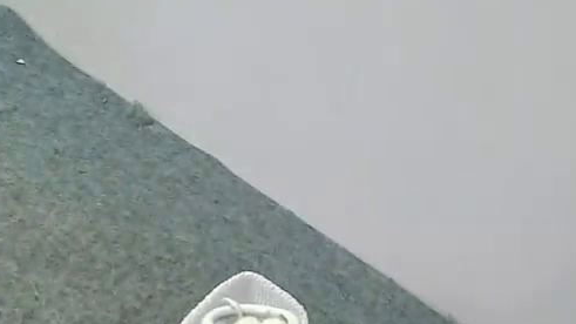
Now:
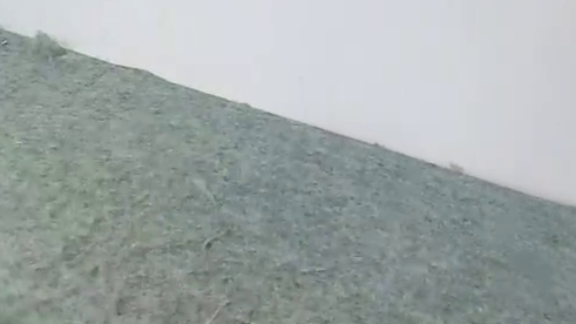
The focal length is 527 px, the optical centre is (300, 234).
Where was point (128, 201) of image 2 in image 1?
[177, 284]
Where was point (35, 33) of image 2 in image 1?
[133, 101]
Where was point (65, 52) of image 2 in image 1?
[152, 122]
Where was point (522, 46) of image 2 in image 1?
[530, 248]
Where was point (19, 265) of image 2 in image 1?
[81, 323]
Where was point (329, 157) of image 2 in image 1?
[348, 282]
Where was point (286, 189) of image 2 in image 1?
[307, 305]
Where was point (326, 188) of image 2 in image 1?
[340, 312]
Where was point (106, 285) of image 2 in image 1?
out of view
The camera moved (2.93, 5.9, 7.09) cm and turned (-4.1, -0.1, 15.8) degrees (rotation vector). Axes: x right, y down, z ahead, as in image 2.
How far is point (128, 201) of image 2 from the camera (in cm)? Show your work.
Match in image 1: (177, 284)
Lens distortion: small
Without the rotation = (177, 284) rotated by (4.1, 0.1, -15.8) degrees = (192, 278)
Shift in y = 278 − 201 = 77 px
Pixels from centre = 278 − 234 = 44 px
Depth = (focal length × move down − pixels from centre × move ahead) ÷ shift = (527 × 5.9 − 44 × 7.09) ÷ 77 = (3109.3 − 311.96) ÷ 77 = 2797.34 ÷ 77 = 36.3 cm
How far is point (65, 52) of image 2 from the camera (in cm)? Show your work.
Match in image 1: (152, 122)
Lens distortion: small
Without the rotation = (152, 122) rotated by (4.1, 0.1, -15.8) degrees = (120, 128)
Shift in y = 128 − 52 = 76 px
Pixels from centre = 128 − 234 = -106 px
Depth = (focal length × move down − pixels from centre × move ahead) ÷ shift = (527 × 5.9 − (-106) × 7.09) ÷ 76 = (3109.3 − (-751.54)) ÷ 76 = 3860.84 ÷ 76 = 50.8 cm
